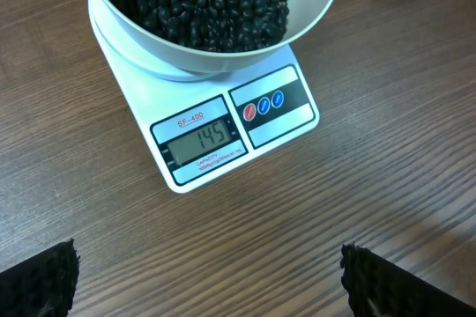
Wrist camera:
Input: Depth of the scale at (x=287, y=119) from the viewer?
1) 16.5 cm
2) 25.6 cm
Output: 2
Input: Where's the scale at (x=287, y=119) relative to the claw, left or right?
1) left
2) right
Output: 2
